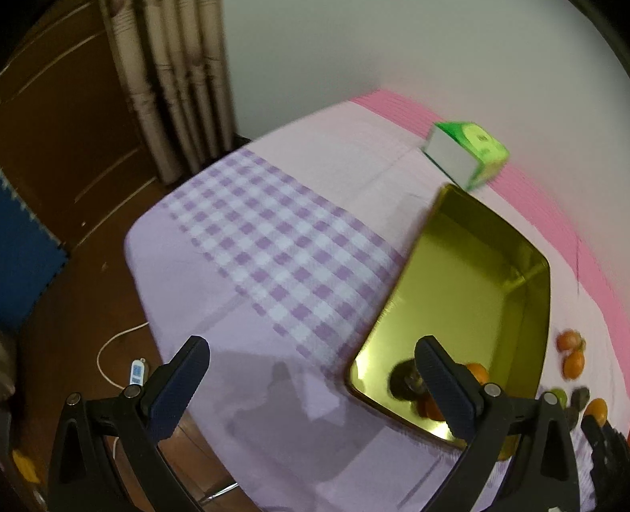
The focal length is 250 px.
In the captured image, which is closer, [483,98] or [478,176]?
[478,176]

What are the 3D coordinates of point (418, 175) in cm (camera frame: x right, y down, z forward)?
(14.5, -11.5, 31.4)

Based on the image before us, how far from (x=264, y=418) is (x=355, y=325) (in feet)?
0.35

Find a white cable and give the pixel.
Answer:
[98,356]

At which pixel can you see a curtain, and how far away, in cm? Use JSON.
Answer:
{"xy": [174, 83], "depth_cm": 62.5}

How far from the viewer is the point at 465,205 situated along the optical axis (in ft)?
0.80

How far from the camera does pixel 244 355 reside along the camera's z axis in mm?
182

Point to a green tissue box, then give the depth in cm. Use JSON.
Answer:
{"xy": [468, 155], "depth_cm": 27.6}

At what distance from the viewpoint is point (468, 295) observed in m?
0.22

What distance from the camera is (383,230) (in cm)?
25.5

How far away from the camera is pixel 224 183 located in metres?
0.28

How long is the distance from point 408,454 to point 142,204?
1.24m

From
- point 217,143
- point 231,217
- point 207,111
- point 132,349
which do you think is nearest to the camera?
point 231,217

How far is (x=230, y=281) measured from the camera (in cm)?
21.5

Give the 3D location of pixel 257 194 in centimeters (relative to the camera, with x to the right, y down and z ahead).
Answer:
(-6.5, -7.1, 27.1)

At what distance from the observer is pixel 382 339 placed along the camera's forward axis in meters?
0.20

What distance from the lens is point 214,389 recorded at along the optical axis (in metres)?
0.16

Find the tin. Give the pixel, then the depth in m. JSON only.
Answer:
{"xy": [394, 315], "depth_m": 0.208}

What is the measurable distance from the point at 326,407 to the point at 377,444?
5.5 centimetres

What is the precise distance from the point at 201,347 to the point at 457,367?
104 millimetres

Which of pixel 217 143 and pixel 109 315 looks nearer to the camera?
pixel 109 315
